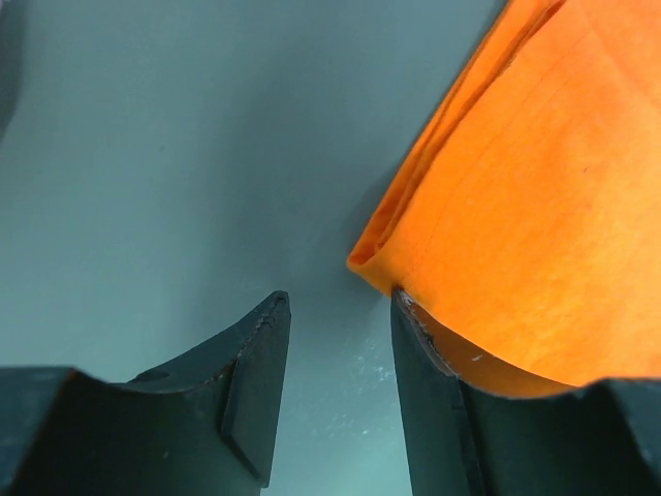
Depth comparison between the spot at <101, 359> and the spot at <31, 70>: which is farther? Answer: the spot at <101, 359>
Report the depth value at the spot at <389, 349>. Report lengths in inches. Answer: 6.5 inches
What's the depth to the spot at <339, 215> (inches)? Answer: 6.0 inches
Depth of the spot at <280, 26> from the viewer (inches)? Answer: 5.4 inches
